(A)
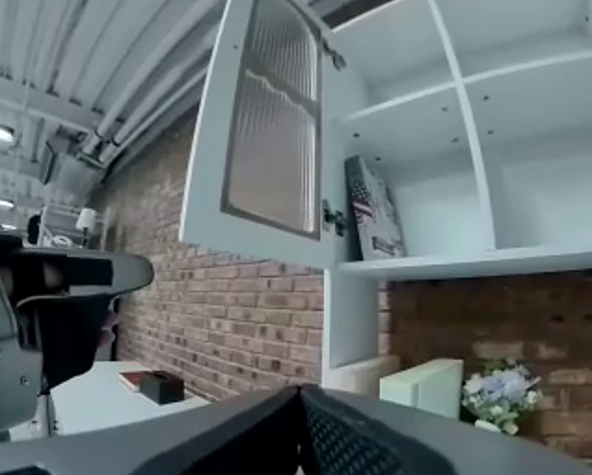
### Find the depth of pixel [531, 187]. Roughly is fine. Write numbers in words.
Five hundred five millimetres.

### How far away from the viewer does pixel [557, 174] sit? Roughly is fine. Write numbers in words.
Four hundred seventy-one millimetres.

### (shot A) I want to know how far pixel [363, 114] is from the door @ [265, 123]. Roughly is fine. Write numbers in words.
Two hundred twenty-five millimetres.

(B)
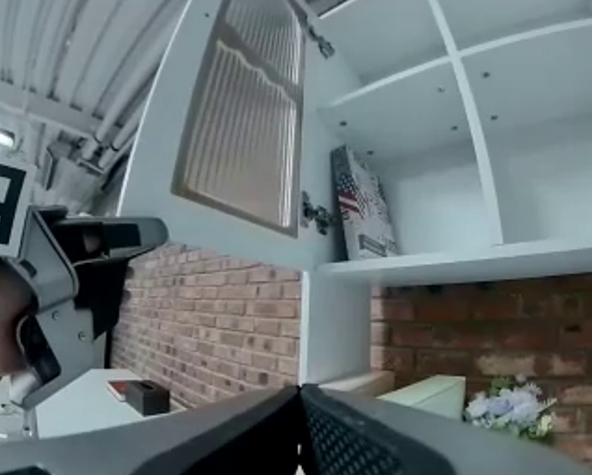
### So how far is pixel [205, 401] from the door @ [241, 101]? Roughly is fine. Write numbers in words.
One thousand eighty-four millimetres.

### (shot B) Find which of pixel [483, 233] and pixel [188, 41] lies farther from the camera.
Pixel [483, 233].

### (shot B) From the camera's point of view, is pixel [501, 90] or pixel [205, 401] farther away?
Pixel [205, 401].

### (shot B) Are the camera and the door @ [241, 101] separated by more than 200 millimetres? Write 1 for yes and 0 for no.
1

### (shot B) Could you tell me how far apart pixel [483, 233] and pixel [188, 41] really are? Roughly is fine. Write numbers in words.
Five hundred ninety-eight millimetres.

